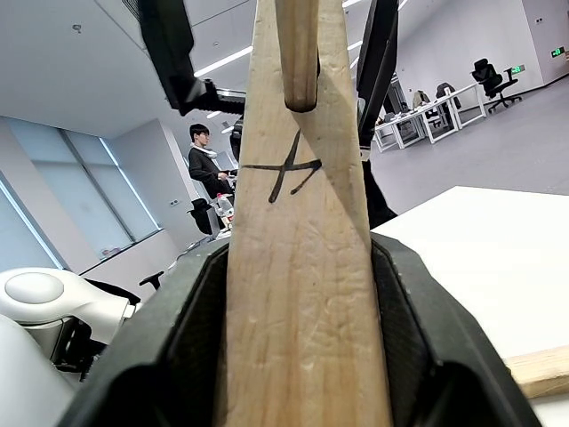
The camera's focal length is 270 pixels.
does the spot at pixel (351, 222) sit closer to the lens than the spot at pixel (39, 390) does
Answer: Yes.
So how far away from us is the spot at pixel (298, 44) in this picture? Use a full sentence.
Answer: From the lens, the spot at pixel (298, 44) is about 3.0 inches away.
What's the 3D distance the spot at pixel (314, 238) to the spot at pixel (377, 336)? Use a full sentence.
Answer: The estimated distance from the spot at pixel (377, 336) to the spot at pixel (314, 238) is 1.2 inches.
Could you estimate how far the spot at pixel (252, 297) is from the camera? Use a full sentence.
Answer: The image puts the spot at pixel (252, 297) at a depth of 2.8 inches.
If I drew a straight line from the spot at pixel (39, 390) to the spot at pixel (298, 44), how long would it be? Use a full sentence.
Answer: The 3D distance between the spot at pixel (39, 390) and the spot at pixel (298, 44) comes to 9.4 inches.
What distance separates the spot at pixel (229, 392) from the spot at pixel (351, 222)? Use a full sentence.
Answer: The real-world distance between the spot at pixel (229, 392) and the spot at pixel (351, 222) is approximately 2.1 inches.
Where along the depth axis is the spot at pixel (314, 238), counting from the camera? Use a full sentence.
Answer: From the viewpoint of this photo, the spot at pixel (314, 238) is 3.1 inches away.
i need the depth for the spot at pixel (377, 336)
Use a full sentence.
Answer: The camera sees the spot at pixel (377, 336) at a depth of 2.6 inches.
